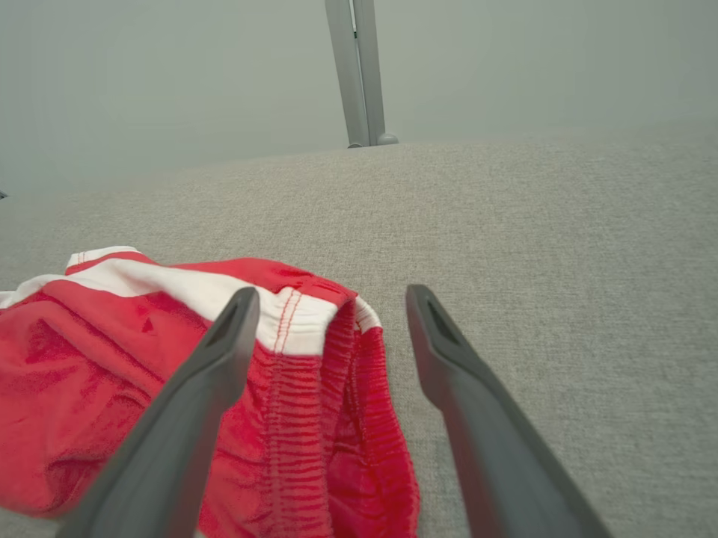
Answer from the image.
depth from camera for the spot at pixel (625, 65)
a. 90.9 cm b. 226.2 cm c. 57.6 cm d. 143.4 cm
Answer:
c. 57.6 cm
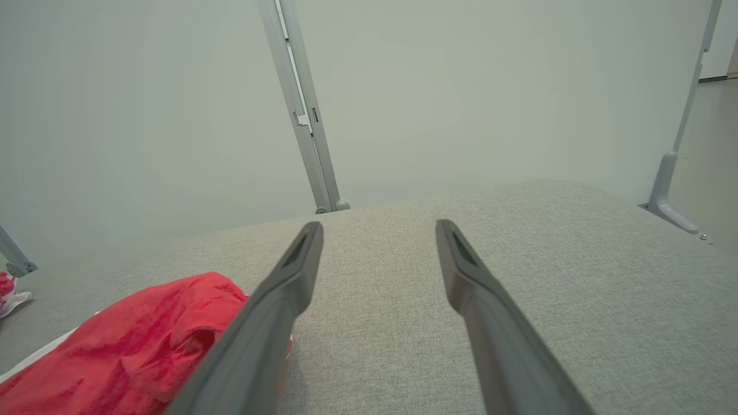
depth from camera for the spot at pixel (617, 53)
a. 38.3 cm b. 65.6 cm
Answer:
b. 65.6 cm
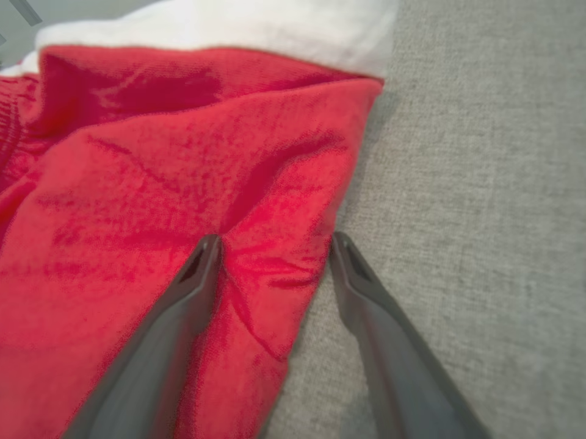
depth from camera for the spot at pixel (101, 82)
a. 9.2 cm b. 4.9 cm
Answer:
a. 9.2 cm
